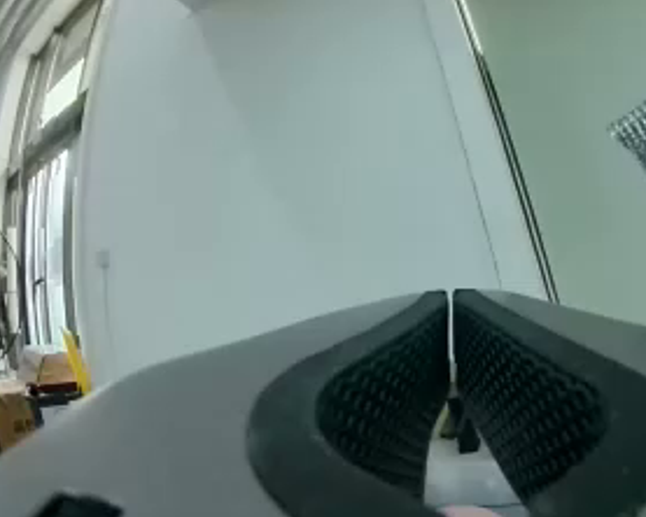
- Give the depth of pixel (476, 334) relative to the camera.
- 3.8 in
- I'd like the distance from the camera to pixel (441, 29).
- 34.0 in
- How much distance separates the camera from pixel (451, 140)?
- 35.0 in
